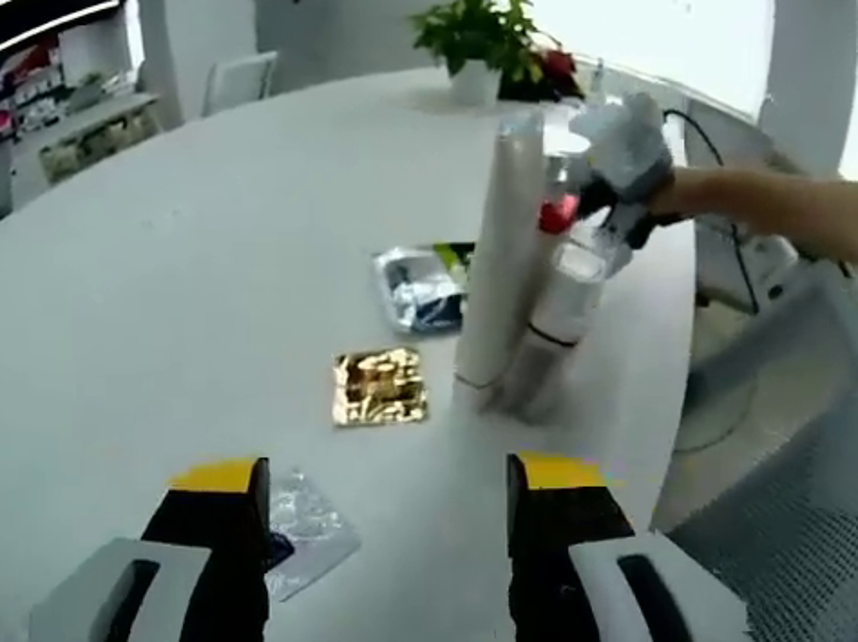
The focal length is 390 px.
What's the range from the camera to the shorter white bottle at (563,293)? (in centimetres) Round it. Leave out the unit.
16

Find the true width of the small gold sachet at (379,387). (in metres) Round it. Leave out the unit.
0.06

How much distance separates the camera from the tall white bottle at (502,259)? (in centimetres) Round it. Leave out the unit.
16

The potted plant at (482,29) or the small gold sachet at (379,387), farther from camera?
potted plant

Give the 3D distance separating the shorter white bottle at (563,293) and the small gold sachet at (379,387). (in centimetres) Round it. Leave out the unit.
14

